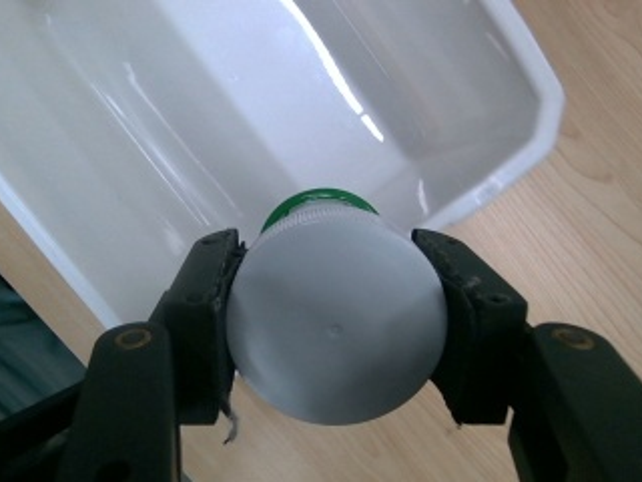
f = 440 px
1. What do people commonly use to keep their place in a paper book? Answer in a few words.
A bookmark
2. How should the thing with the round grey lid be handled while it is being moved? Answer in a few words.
Grip it firmly and keep it upright.
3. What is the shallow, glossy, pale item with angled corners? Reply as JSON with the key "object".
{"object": "tray"}
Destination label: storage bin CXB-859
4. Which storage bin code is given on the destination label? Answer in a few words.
CXB-859
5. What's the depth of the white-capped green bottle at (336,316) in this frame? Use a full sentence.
From where the picture was taken, the white-capped green bottle at (336,316) is about 79 millimeters away.
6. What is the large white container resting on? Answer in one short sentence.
It is resting on a light wooden surface.
